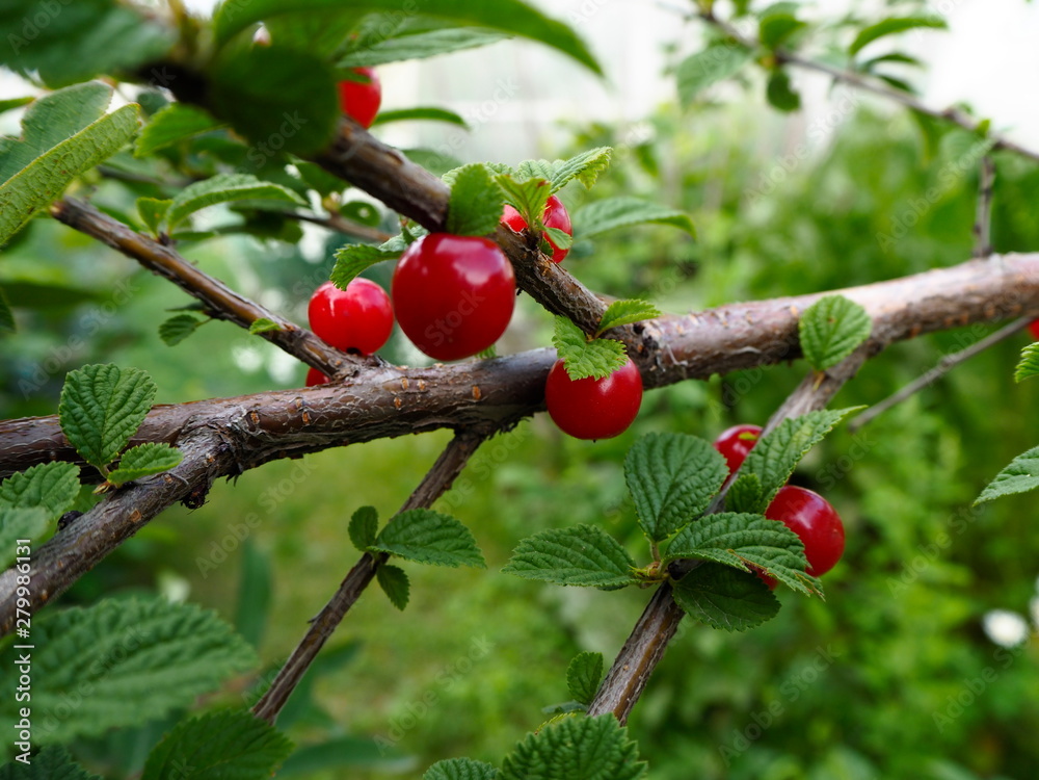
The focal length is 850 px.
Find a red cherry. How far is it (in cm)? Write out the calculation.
Position in the image: (453, 294)
Edge pixels: (452, 359), (454, 235)
Span in pixels = sqrt((454 - 452)**2 + (359 - 235)**2) = 124 px
Physical span ~ 1.3 cm
Depth = focal length * physical span / span in pixels = 850 * 1.3 / 124 = 8.9 cm
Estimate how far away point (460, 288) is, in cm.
8.4
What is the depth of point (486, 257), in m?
0.085
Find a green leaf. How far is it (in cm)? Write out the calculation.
Position in the image: (745, 547)
Edge pixels: (678, 533), (807, 562)
Span in pixels = sqrt((807 - 678)**2 + (562 - 533)**2) = 132 px
Physical span ~ 1.5 cm
Depth = focal length * physical span / span in pixels = 850 * 1.5 / 132 = 9.7 cm
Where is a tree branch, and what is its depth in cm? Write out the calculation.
Position in the image: (204, 286)
Edge pixels: (57, 202), (356, 367)
Span in pixels = sqrt((356 - 57)**2 + (367 - 202)**2) = 342 px
Physical span ~ 4.8 cm
Depth = focal length * physical span / span in pixels = 850 * 4.8 / 342 = 11.9 cm
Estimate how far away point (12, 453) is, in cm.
9.5
